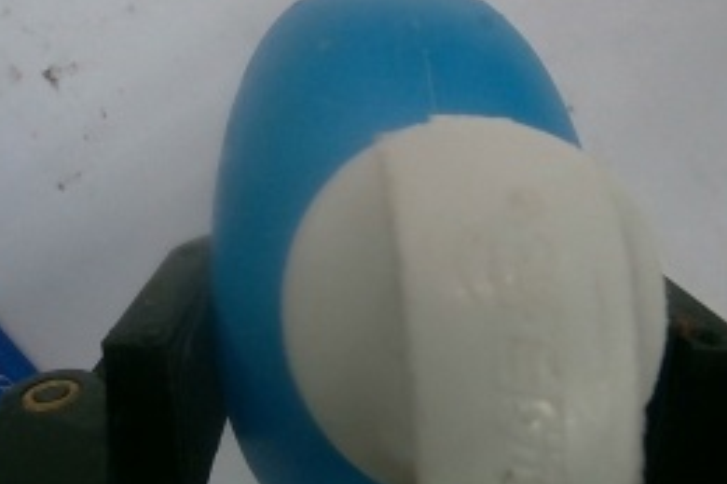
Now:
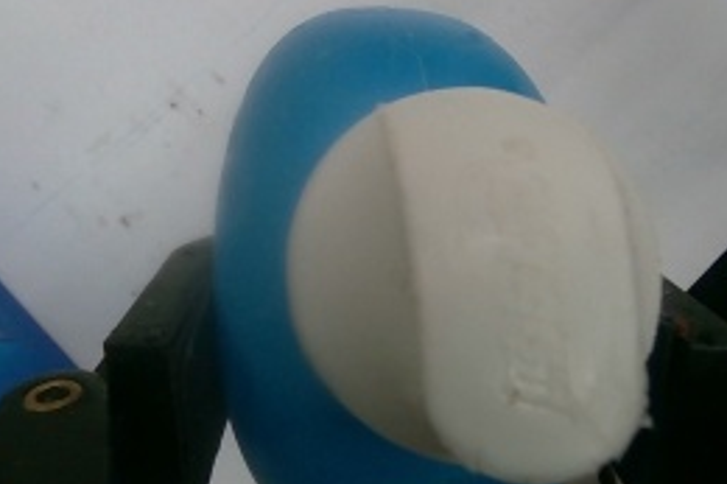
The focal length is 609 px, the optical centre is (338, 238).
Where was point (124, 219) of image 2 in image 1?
[49, 73]
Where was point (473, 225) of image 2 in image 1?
moved
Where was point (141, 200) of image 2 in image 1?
[76, 44]
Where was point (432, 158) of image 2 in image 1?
moved
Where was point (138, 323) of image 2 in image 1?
on the gripper
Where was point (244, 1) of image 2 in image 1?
out of view
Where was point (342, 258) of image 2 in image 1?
moved
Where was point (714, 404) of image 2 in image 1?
on the gripper
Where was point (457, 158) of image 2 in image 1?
moved
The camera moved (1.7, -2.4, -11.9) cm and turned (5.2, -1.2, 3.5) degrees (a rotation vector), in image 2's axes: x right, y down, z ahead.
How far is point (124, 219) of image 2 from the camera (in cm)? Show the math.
Same point in image 1: (49, 73)
Lens distortion: small
With the camera's turn undone = (49, 73) rotated by (-5.2, 1.2, -3.5) degrees = (62, 149)
Shift in y = 149 − 219 = -70 px
Pixels from centre = 149 − 238 = -89 px
Depth = (focal length × move down − pixels from centre × move ahead) / shift = (609 × (-2.4) − (-89) × (-11.9)) / (-70) = (-1461.6 − 1059.1) / (-70) = -2520.7 / (-70) = 36.0 cm
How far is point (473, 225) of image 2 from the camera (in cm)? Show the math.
Same point in image 1: it moved, so can't triangulate
Depth ≈ 6.0 cm
